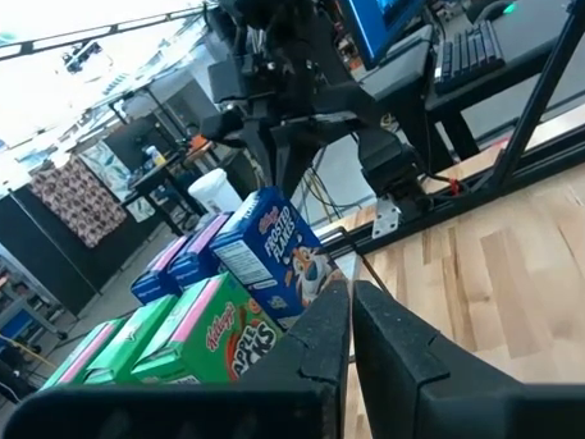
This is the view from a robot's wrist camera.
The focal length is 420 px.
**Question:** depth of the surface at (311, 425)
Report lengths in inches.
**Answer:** Estimated at 1.4 in.

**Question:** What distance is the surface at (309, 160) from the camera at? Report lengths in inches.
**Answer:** It's about 16.3 in away.

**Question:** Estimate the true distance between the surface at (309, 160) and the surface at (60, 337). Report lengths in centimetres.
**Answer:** Around 546.1 cm, point to point.

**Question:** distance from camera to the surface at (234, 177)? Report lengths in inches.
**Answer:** About 185.4 in.

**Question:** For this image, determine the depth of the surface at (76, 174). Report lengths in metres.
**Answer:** Its depth is about 5.678 m.

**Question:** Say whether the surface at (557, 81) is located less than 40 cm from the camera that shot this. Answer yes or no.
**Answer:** No

